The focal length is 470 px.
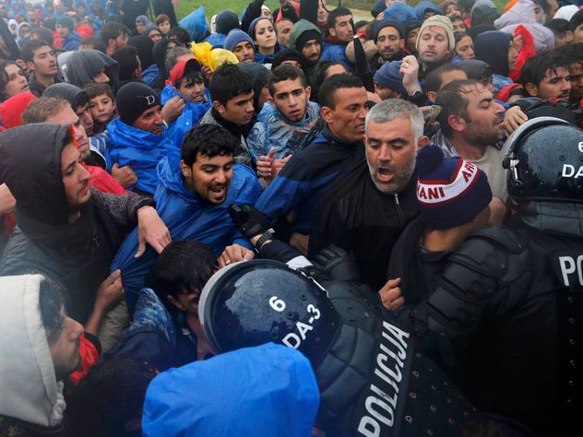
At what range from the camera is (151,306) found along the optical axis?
237cm

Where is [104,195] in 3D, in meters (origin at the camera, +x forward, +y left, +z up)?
(2.99, 1.19, 0.14)

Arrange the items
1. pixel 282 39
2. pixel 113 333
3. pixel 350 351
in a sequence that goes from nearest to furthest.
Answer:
pixel 350 351 → pixel 113 333 → pixel 282 39

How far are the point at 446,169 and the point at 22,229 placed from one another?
2129 mm

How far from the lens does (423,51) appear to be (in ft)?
16.7

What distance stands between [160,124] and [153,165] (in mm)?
432

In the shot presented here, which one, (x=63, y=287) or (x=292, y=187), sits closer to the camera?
(x=63, y=287)

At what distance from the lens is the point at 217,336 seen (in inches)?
62.1

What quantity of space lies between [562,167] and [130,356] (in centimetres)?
193

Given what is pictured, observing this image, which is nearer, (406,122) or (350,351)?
(350,351)

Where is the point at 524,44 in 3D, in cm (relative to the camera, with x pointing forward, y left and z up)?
(552, -271, 202)

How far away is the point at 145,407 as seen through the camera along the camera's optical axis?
121 cm

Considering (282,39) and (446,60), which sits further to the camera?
(282,39)

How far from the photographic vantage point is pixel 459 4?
30.2 feet

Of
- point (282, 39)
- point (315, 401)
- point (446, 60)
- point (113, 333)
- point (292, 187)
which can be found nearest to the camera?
point (315, 401)

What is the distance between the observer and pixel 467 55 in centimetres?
596

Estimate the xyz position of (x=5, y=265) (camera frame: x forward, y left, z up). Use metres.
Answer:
(2.38, 1.46, -0.24)

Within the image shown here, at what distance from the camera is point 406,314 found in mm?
2025

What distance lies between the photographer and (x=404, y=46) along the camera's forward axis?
22.9 ft

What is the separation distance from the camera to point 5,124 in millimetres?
4072

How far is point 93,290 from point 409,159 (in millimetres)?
1972

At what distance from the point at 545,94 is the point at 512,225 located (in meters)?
2.53

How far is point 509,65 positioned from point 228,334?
540 centimetres
